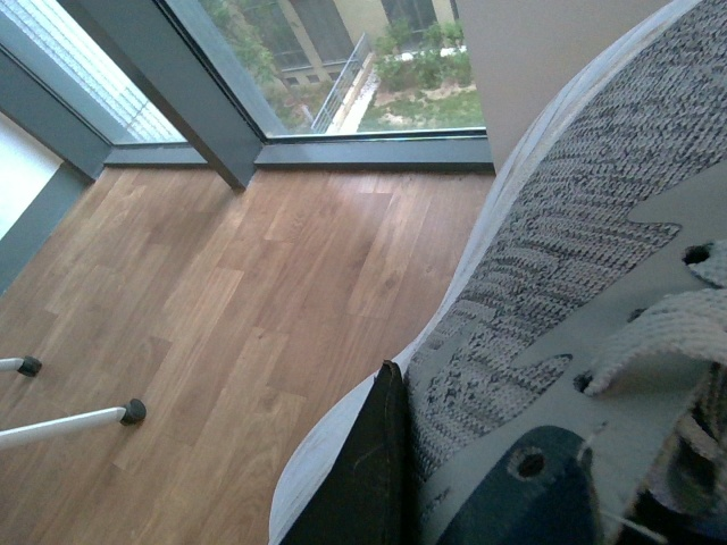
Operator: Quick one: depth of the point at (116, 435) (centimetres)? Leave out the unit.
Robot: 99.3
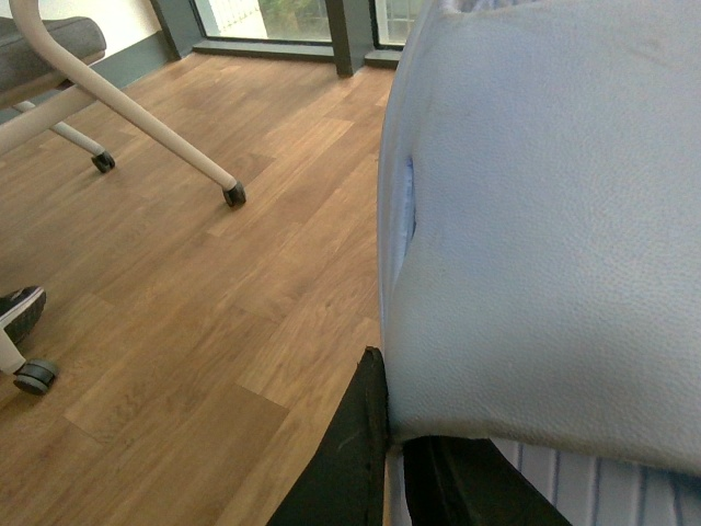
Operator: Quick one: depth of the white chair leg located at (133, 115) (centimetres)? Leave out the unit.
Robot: 70.5
